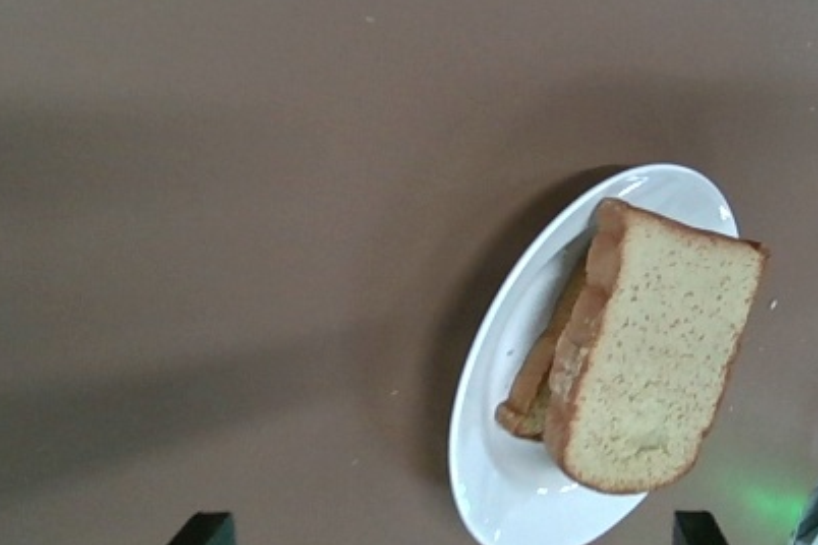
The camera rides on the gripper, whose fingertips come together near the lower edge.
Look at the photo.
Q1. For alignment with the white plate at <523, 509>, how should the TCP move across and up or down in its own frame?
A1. Right by 0.020 meters, then down by 0.107 meters.

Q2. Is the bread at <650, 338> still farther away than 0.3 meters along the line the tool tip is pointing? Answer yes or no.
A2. No.

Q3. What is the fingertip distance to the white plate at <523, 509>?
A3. About 0.270 meters.

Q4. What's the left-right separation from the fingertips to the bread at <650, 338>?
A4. Right by 0.079 meters.

